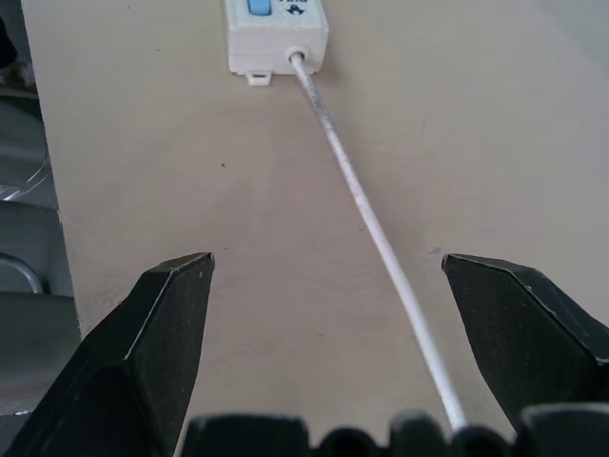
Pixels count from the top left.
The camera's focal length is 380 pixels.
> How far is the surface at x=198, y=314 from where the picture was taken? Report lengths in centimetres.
9.0 centimetres
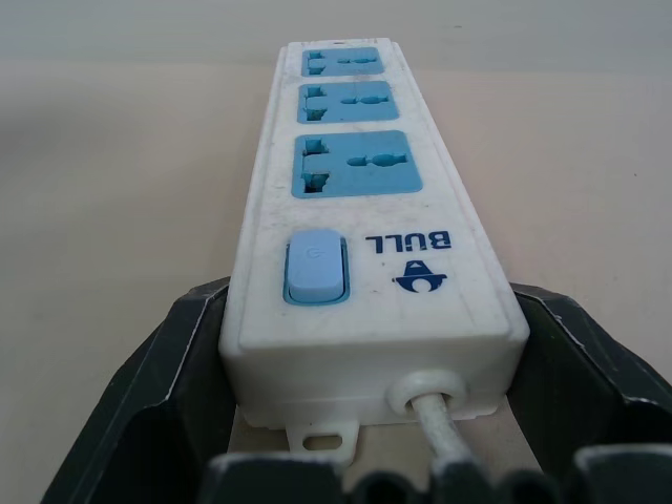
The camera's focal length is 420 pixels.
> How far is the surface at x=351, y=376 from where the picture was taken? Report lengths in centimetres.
7.6 centimetres
